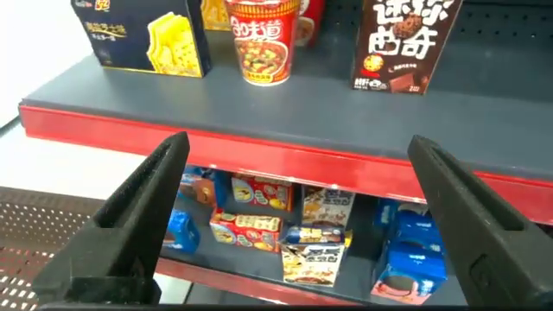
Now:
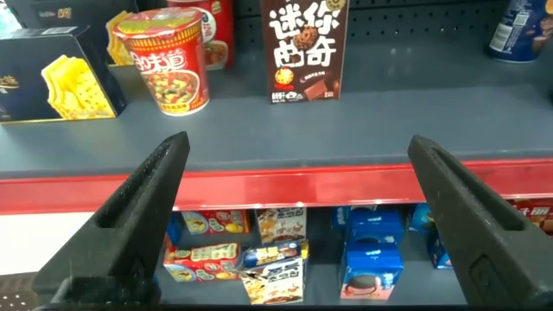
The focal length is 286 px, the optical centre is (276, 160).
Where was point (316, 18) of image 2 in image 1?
[425, 7]
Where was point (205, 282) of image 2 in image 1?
[243, 248]
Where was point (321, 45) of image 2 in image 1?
[422, 36]
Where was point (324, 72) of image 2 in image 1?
[416, 65]
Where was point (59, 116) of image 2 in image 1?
[152, 68]
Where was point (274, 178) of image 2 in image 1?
[349, 162]
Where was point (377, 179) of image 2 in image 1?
hidden
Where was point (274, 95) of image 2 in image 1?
[357, 80]
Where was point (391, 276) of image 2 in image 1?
[431, 284]
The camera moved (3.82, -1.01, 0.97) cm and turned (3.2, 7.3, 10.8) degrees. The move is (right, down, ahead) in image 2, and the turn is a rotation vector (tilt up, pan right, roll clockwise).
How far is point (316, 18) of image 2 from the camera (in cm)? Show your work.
Same point in image 1: (425, 7)
Lens distortion: small
Without the rotation = (425, 7) rotated by (-3.2, -7.3, -10.8) degrees = (351, 14)
Shift in x = 351 - 316 = 35 px
Pixels from centre = 351 - 276 = 75 px
Depth = (focal length * move right - pixels from centre * move ahead) / shift = (286 * 3.82 - 75 * 0.97) / 35 = (1092.52 - 72.75) / 35 = 1019.77 / 35 = 29.1 cm
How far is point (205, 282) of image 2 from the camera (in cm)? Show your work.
Same point in image 1: (243, 248)
Lens distortion: small
Without the rotation = (243, 248) rotated by (-3.2, -7.3, -10.8) degrees = (224, 276)
Shift in x = 224 - 205 = 19 px
Pixels from centre = 224 - 276 = -52 px
Depth = (focal length * move right - pixels from centre * move ahead) / shift = (286 * 3.82 - (-52) * 0.97) / 19 = (1092.52 - (-50.44)) / 19 = 1142.96 / 19 = 60.2 cm
